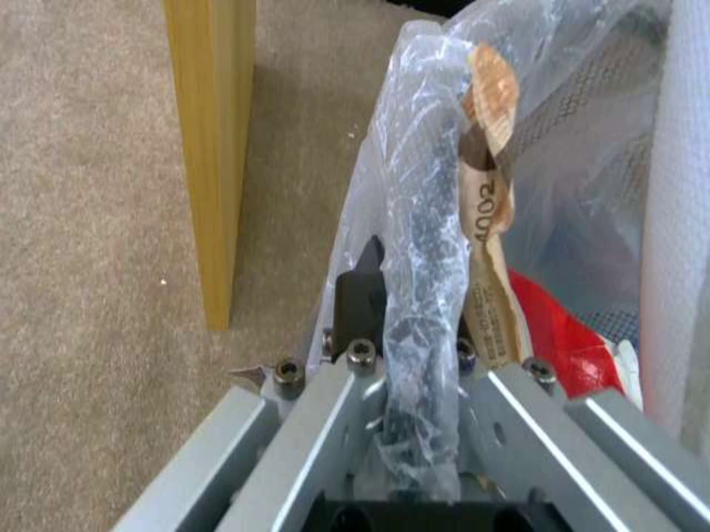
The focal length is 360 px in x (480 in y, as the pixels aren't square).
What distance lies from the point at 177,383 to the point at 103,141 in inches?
10.97

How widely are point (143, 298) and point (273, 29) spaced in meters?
0.449

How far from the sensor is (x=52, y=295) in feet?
1.246

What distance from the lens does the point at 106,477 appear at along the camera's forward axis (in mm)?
326

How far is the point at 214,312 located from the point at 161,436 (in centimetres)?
10.2

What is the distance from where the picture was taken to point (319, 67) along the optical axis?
65.3cm

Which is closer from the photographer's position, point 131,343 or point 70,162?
point 131,343

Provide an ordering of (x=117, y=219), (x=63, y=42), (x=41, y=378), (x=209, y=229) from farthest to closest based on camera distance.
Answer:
(x=63, y=42) → (x=117, y=219) → (x=41, y=378) → (x=209, y=229)

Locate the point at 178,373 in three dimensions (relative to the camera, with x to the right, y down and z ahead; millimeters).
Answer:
(-185, 84, 380)

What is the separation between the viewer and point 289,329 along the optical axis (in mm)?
434

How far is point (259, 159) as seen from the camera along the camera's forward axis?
53.0cm

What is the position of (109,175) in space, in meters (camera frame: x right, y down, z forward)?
(-0.310, -0.087, 0.456)

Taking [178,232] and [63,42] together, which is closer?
[178,232]

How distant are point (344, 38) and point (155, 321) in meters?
0.533

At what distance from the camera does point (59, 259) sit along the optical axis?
39.7 cm

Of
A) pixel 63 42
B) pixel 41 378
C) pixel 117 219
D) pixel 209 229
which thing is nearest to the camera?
pixel 209 229

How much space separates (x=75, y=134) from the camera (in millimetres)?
467

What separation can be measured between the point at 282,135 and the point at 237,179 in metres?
0.175

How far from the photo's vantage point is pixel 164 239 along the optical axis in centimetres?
43.8

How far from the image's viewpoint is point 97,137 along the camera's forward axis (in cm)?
47.4

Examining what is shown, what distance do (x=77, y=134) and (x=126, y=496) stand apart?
14.00 inches

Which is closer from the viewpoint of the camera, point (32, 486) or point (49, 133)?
point (32, 486)

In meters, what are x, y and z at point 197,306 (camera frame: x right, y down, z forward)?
(-0.181, 0.034, 0.416)
